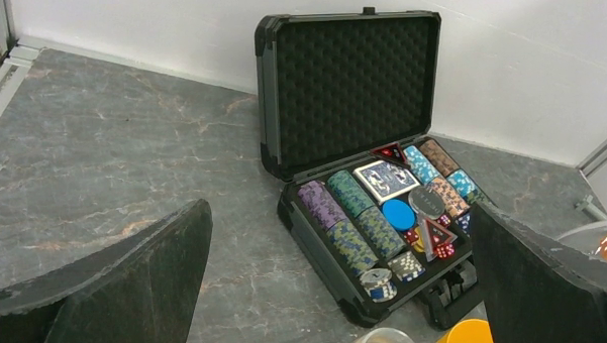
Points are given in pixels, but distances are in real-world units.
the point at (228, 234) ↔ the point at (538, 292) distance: 50.4 centimetres
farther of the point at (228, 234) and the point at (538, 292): the point at (228, 234)
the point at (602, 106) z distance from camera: 86.0 centimetres
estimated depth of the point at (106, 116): 63.6 centimetres
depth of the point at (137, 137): 62.8 centimetres
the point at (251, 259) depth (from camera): 55.9 centimetres
